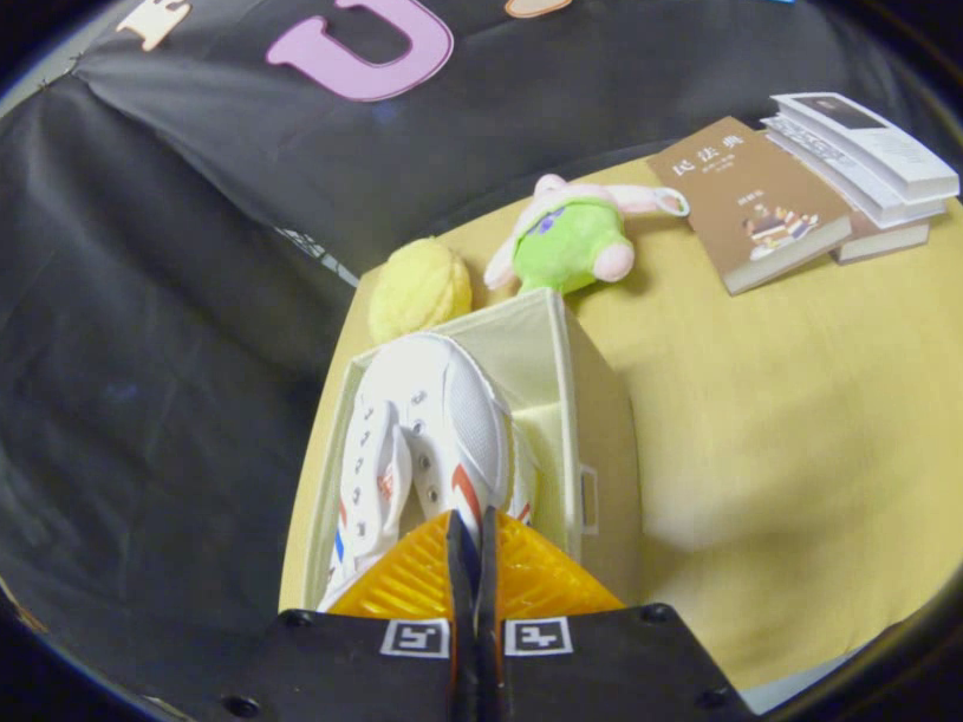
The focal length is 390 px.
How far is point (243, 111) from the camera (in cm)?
52.9
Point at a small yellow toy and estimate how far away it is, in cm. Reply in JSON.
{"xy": [422, 296], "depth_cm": 47.7}
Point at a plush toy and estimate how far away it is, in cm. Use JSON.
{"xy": [568, 248], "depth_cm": 36.8}
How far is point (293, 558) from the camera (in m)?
0.490
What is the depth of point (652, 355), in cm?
35.8
